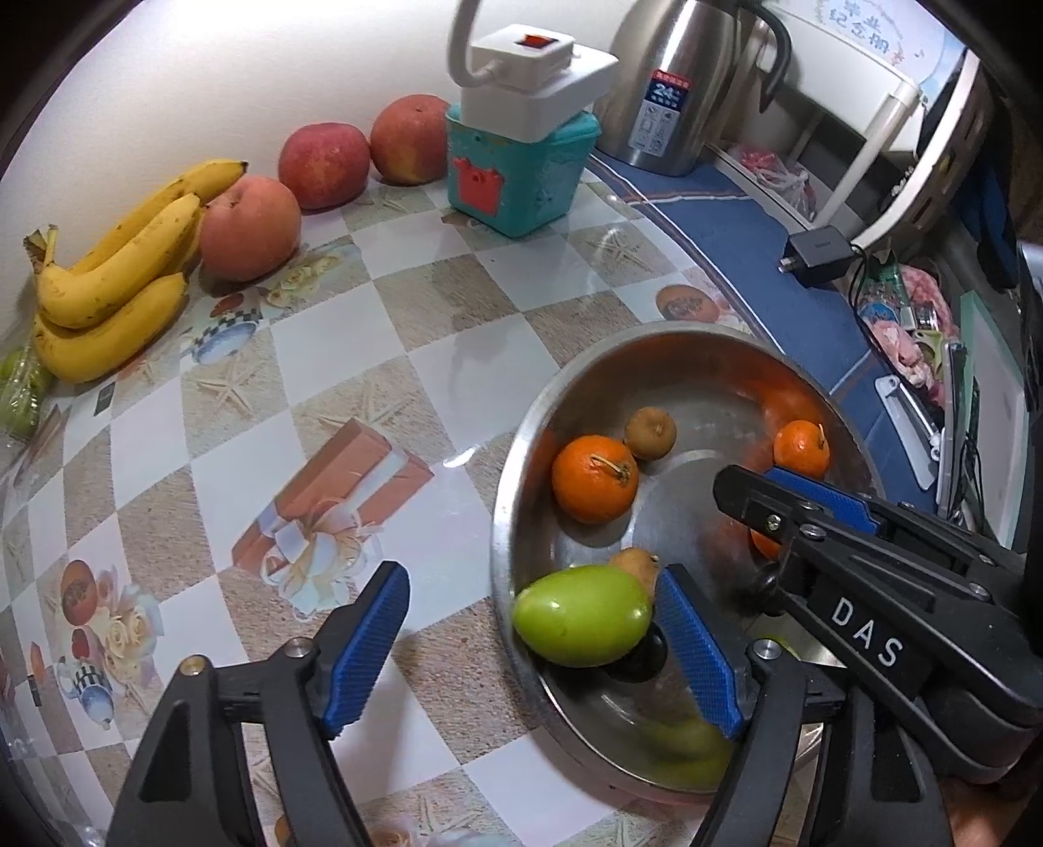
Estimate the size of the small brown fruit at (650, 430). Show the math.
Physical size ≈ 2.5 cm
Opposite edges: (650, 406), (650, 460)
Size in the image = 460 − 406 = 54 px
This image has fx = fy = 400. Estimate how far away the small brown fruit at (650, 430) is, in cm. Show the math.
Depth = focal length × physical size ÷ size in the image = 400 × 2.5 ÷ 54 = 18.5 cm
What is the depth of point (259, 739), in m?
0.12
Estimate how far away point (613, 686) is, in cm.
15.1
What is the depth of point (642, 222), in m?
0.27
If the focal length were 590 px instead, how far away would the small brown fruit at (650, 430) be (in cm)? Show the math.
Depth = focal length × physical size ÷ size in the image = 590 × 2.5 ÷ 54 = 27.3 cm
